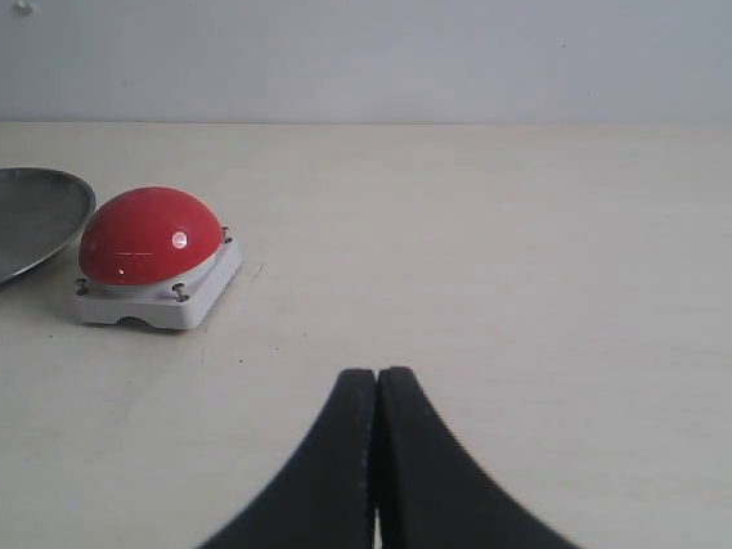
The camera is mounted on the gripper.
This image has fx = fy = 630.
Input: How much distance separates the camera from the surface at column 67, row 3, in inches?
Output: 25.5in, roughly.
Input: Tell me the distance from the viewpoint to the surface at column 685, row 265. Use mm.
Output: Around 451mm.
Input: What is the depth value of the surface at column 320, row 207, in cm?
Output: It's 53.9cm away.
